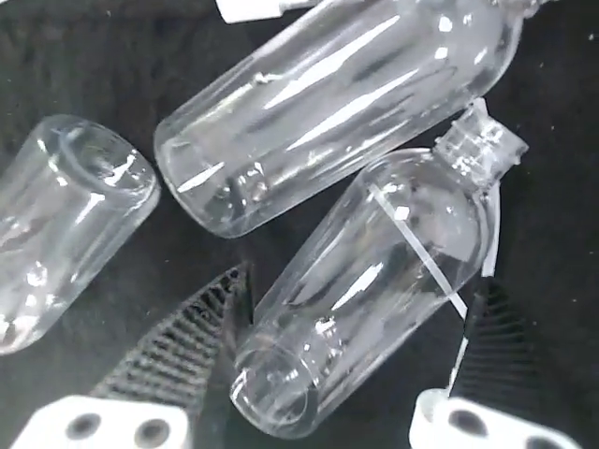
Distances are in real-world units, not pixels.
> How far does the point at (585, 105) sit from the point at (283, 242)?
10.3 cm.
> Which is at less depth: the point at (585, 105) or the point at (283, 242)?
The point at (585, 105).
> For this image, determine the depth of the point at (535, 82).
12.4 cm.
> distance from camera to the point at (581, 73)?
12.0 cm.
